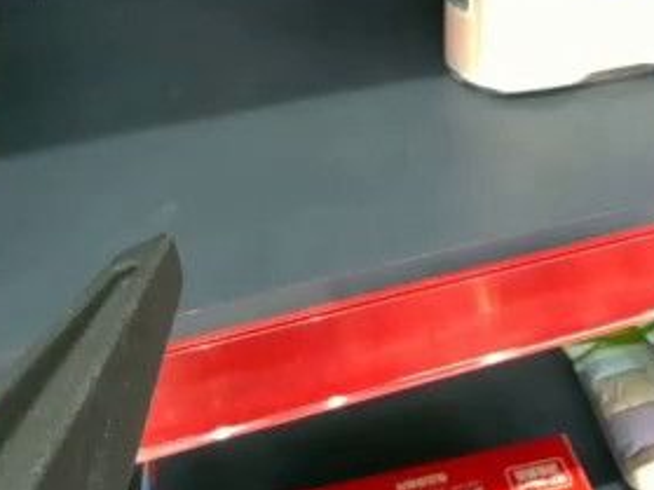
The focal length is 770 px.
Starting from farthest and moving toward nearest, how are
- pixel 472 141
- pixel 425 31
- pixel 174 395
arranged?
pixel 425 31
pixel 472 141
pixel 174 395

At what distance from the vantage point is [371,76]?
410mm

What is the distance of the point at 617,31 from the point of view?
1.204 feet

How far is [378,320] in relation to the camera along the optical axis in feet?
0.923

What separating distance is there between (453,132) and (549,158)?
0.160 ft

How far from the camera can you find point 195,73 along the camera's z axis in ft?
1.396

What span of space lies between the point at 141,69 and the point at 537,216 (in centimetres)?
24.0

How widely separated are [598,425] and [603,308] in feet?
1.513

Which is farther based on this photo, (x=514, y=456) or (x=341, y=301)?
(x=514, y=456)

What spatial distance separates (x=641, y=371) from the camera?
2.326ft

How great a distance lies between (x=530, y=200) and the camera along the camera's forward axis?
31.3cm

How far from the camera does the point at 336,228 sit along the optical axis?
0.310m

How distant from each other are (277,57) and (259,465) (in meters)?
0.421

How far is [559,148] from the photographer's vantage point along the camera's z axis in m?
0.343

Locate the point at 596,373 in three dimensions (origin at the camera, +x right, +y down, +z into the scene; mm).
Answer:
(264, 127, 728)

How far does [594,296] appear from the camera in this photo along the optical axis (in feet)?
0.981

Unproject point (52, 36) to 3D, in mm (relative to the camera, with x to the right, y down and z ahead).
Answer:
(-157, -119, 472)

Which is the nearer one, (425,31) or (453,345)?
(453,345)

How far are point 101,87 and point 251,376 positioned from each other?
0.693 ft

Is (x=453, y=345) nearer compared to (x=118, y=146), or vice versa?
(x=453, y=345)

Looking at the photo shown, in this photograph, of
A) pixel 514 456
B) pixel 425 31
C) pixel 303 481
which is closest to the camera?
pixel 425 31

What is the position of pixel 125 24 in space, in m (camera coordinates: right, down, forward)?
(-0.118, -0.129, 0.478)

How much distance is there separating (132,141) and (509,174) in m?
0.177
